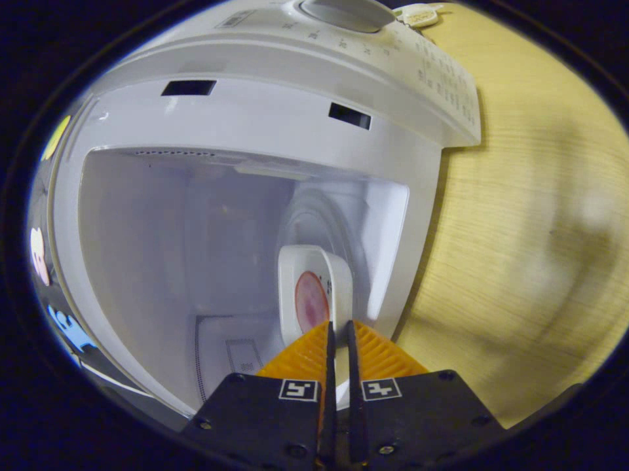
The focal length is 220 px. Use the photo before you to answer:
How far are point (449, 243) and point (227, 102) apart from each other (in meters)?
0.172

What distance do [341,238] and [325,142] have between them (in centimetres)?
11.5

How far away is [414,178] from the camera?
117mm

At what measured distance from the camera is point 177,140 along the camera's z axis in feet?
0.222

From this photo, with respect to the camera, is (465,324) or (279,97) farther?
(465,324)

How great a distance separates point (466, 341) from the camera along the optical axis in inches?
4.24

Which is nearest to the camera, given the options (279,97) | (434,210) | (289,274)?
(279,97)

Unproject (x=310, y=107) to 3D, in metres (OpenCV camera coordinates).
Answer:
(-0.003, -0.069, 0.083)

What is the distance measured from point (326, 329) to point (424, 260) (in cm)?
10.1

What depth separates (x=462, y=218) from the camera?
0.408 feet

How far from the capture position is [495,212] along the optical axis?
99 millimetres

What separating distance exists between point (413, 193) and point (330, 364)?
12.2 cm

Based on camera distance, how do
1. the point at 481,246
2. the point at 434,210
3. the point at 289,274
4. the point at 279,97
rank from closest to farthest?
the point at 279,97 < the point at 481,246 < the point at 434,210 < the point at 289,274

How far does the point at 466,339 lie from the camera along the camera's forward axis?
0.108 meters

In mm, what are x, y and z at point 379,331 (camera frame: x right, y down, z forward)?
(52, 92, 152)

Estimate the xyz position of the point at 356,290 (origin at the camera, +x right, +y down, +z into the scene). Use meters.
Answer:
(0.035, 0.052, 0.167)

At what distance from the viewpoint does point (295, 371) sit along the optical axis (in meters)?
0.078

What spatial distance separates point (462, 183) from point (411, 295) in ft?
0.382

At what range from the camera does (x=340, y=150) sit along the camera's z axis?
95 mm

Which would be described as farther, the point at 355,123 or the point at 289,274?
the point at 289,274

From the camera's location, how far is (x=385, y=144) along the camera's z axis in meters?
0.102

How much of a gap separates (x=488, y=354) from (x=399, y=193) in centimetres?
15.1
